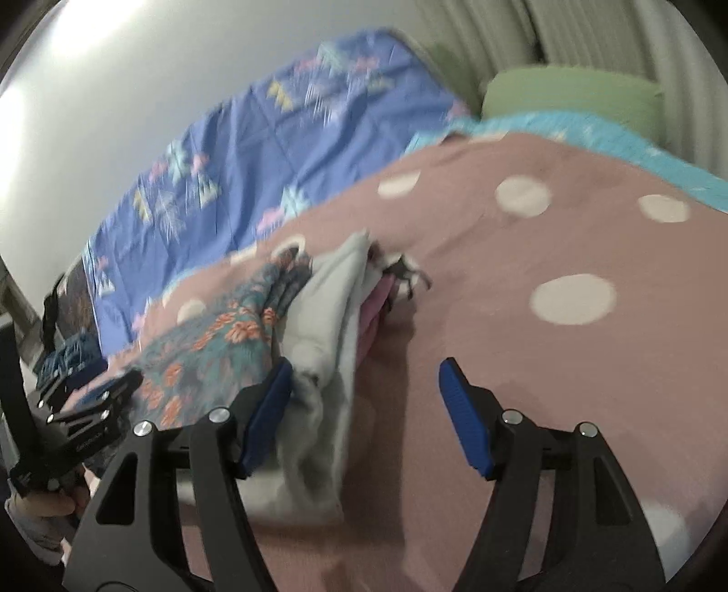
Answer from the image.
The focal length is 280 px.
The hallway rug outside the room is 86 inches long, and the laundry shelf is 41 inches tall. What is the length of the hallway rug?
The hallway rug is 86 inches long.
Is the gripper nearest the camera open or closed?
It is open.
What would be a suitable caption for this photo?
A robot gripper reaches toward a pile of clothes on a bed.
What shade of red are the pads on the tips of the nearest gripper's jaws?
The pads aren't red; they are blue.
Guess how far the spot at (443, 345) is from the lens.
The depth is 16.3 cm.
